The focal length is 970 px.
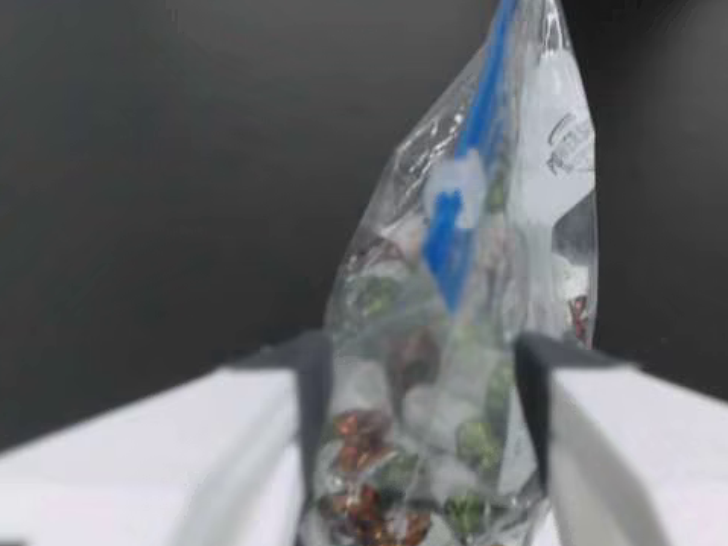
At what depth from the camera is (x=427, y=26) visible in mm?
472

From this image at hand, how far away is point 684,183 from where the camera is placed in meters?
0.396

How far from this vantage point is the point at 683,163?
404 millimetres

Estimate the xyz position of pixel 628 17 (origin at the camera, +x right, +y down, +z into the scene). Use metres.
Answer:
(0.134, -0.130, 0.486)

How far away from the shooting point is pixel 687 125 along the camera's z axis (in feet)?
1.390

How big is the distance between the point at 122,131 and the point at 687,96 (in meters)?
0.251

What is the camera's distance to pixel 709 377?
32.3cm

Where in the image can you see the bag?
(450, 394)

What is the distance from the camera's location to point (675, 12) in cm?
49.0

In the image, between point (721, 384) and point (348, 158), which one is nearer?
point (721, 384)

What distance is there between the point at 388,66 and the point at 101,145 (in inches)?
5.23

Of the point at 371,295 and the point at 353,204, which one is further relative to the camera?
the point at 353,204

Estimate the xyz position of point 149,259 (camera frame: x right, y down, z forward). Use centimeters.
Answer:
(-7.7, -0.5, 35.6)

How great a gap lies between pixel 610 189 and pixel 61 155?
0.220 metres

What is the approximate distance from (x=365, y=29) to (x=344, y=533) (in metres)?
0.275

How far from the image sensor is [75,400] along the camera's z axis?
312mm

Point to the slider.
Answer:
(455, 180)

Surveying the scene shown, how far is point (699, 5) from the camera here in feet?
1.628
